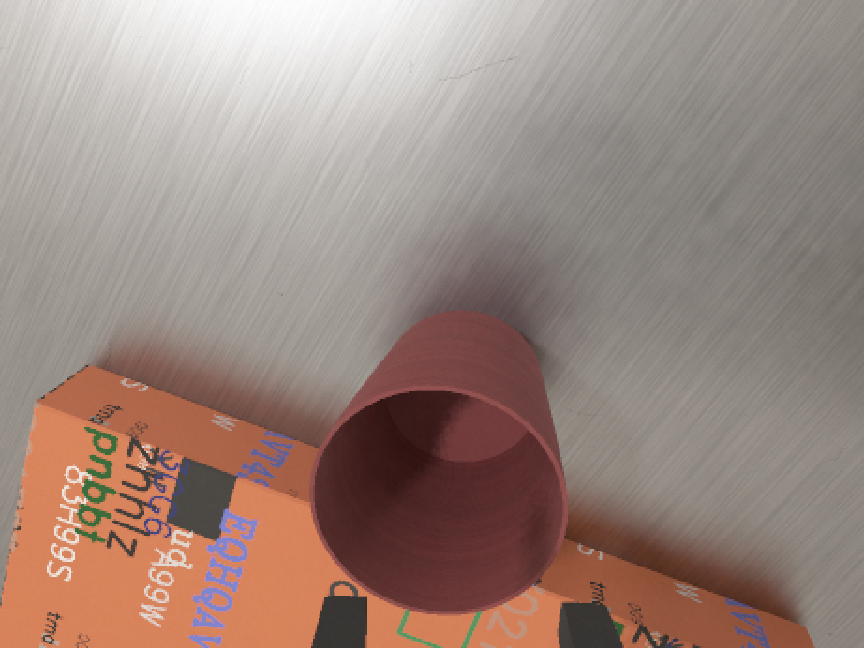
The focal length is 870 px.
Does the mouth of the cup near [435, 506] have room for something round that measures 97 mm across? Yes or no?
no
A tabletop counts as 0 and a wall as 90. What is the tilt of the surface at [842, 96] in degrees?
0
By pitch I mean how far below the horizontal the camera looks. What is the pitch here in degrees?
71
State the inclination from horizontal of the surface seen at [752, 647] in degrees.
90
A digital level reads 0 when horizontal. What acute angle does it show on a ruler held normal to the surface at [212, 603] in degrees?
90
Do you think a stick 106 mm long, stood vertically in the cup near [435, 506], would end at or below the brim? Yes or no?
no
